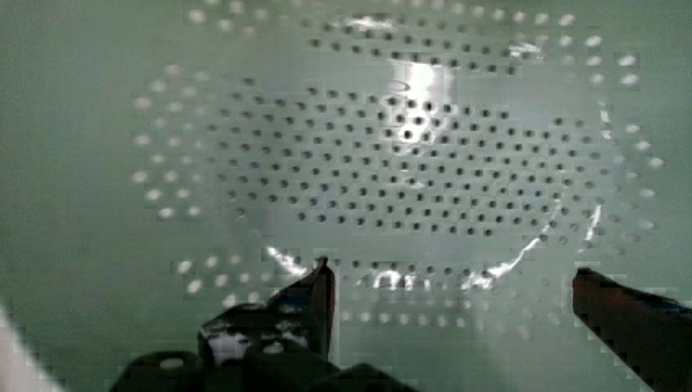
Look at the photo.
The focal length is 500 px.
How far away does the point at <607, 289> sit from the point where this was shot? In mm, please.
151 mm
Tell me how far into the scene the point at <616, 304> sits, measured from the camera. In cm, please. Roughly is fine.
15 cm
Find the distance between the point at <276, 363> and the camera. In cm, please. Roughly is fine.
10 cm
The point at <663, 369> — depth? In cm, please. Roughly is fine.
12 cm
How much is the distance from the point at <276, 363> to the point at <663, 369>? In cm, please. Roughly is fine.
9 cm
